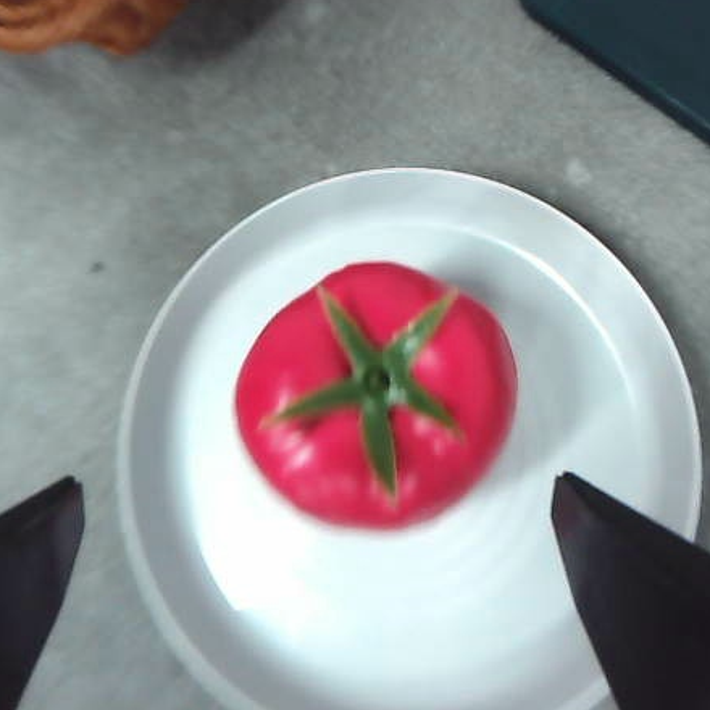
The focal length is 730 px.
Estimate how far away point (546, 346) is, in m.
0.24
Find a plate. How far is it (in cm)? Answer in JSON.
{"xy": [594, 342], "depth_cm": 23.3}
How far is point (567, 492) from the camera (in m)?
0.12
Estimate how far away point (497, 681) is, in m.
0.22
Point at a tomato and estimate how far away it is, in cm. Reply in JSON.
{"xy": [376, 392], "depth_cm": 19.1}
